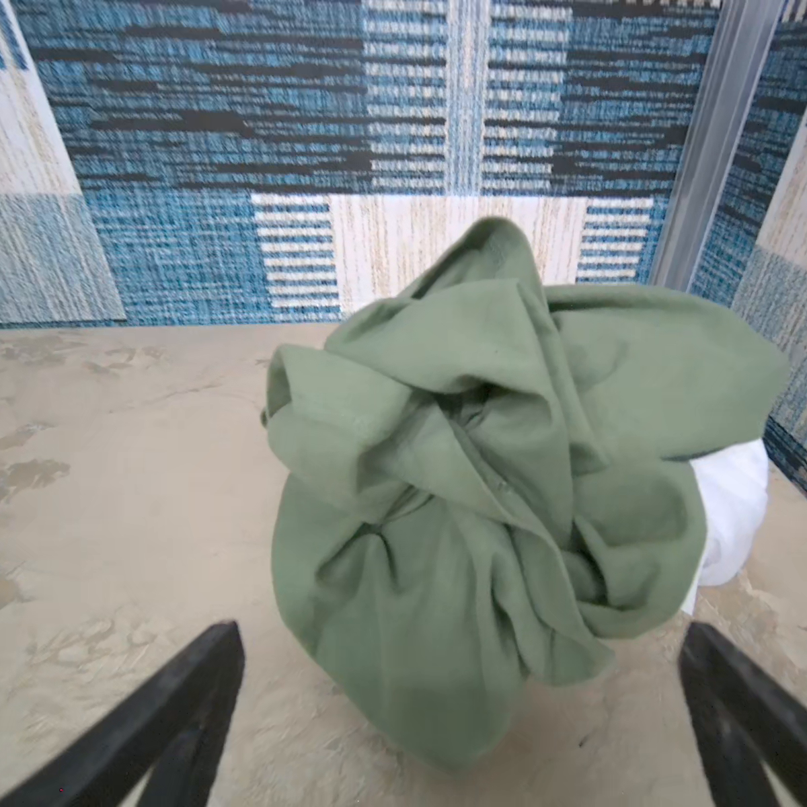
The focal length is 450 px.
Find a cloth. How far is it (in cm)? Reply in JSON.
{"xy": [492, 424], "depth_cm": 14.4}
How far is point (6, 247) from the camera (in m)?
0.41
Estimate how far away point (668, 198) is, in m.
0.47
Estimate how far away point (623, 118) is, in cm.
42.3
